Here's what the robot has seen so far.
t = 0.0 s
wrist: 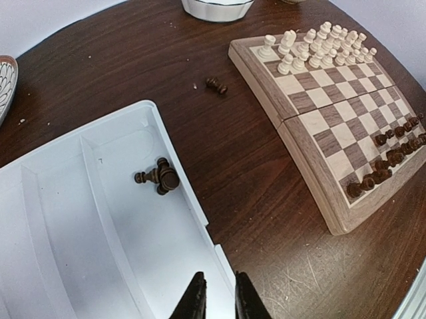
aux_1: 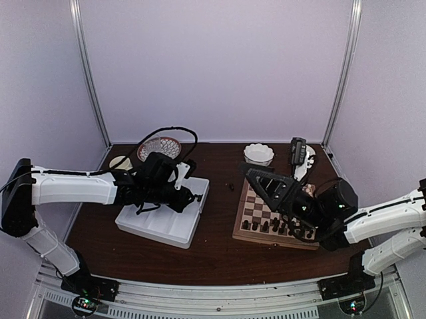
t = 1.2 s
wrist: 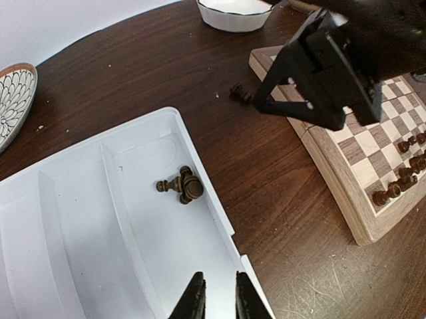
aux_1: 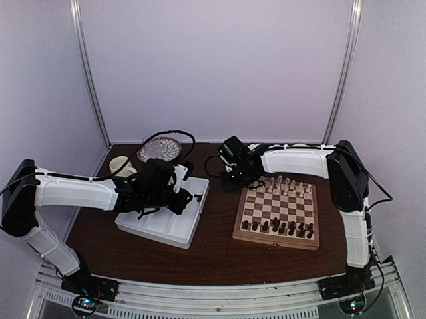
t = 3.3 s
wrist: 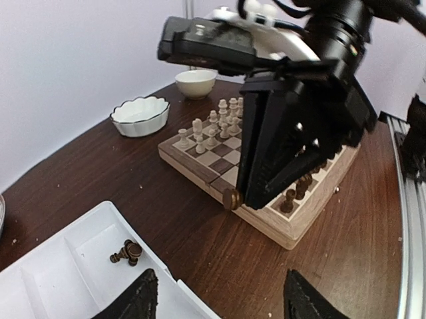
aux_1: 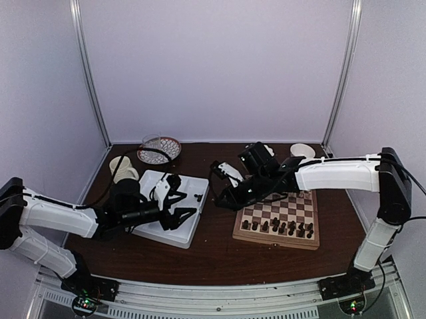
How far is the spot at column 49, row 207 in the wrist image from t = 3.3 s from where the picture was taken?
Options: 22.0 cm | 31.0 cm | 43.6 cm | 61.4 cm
31.0 cm
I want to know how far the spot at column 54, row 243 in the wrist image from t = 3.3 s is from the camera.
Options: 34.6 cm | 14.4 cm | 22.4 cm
22.4 cm
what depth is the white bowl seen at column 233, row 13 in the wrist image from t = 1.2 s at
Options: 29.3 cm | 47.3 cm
29.3 cm
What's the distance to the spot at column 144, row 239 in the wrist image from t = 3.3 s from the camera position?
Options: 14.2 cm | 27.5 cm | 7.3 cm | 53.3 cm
27.5 cm
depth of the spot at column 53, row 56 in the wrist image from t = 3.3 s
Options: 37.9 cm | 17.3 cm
37.9 cm
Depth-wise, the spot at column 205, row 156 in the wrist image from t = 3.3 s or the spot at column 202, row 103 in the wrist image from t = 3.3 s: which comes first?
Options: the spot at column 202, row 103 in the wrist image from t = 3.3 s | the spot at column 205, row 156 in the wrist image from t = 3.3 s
the spot at column 205, row 156 in the wrist image from t = 3.3 s
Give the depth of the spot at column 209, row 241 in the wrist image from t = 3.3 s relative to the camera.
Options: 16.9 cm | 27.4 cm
27.4 cm
